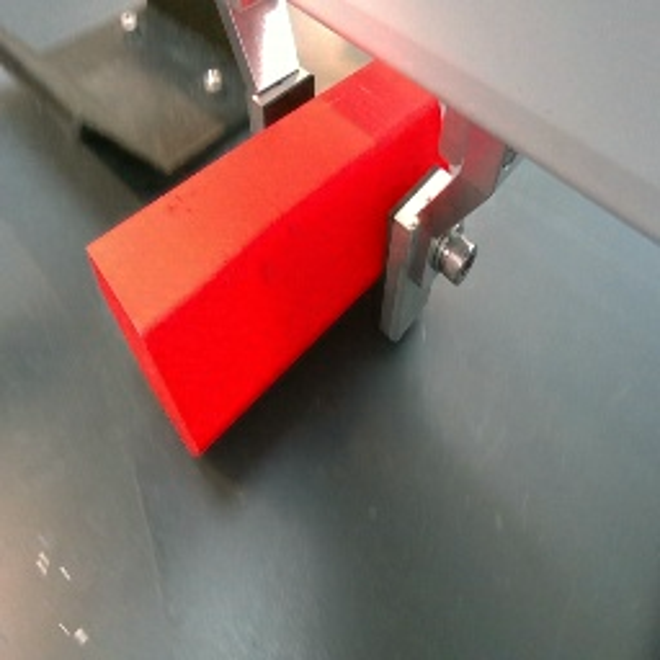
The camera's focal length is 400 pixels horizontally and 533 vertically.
Question: At what distance from the camera does the point at (462, 155) appear?
(a) 33 centimetres (b) 23 centimetres (c) 11 centimetres (d) 16 centimetres
Answer: c

Question: If you measured from the camera, would the point at (529, 336) or the point at (284, 498) be closer?
(a) the point at (529, 336) (b) the point at (284, 498)
Answer: b

Question: Please determine how far apart the point at (465, 558) and the point at (140, 542) are.
(a) 52 centimetres (b) 16 centimetres (c) 29 centimetres (d) 9 centimetres
Answer: d

